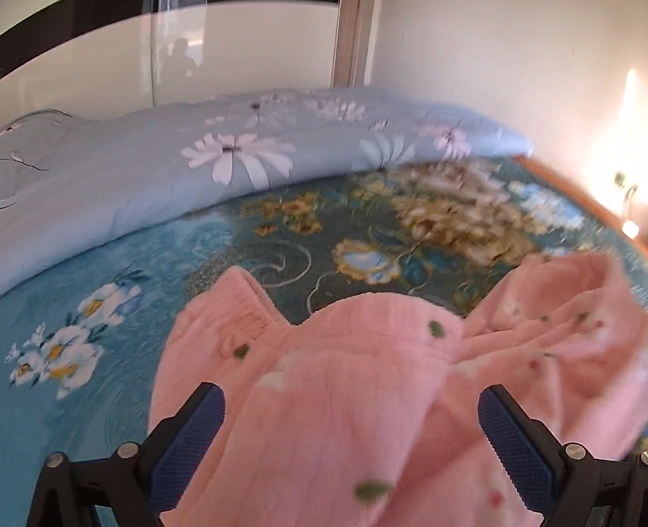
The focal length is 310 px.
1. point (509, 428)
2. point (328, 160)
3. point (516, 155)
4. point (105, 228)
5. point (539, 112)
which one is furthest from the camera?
point (539, 112)

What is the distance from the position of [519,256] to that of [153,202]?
562 mm

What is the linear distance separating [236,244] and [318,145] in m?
0.26

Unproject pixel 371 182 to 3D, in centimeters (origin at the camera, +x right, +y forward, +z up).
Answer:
(8.3, 53.7, 14.6)

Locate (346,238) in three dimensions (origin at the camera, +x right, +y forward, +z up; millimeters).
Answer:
(29, 402, 33)

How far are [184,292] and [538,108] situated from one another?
234.0cm

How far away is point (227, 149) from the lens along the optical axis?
524 mm

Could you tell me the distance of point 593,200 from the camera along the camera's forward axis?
2.081 ft

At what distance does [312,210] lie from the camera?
45.7 cm

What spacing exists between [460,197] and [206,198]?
1.447ft

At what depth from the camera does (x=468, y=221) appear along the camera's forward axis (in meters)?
0.45

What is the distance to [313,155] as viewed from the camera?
1.717 ft

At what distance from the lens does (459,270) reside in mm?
357

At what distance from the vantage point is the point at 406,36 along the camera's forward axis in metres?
2.46

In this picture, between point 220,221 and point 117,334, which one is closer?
point 117,334

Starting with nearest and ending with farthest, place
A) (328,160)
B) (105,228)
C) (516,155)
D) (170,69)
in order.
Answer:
(105,228), (328,160), (516,155), (170,69)

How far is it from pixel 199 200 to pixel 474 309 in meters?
0.42

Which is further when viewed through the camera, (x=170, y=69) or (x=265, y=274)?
(x=170, y=69)

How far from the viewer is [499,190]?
0.57 metres

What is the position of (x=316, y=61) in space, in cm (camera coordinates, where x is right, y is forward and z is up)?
(-7.1, 160.0, 125.0)

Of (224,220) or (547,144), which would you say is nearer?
(224,220)

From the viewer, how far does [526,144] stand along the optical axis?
775mm

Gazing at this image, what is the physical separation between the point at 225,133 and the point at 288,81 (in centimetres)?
128.5
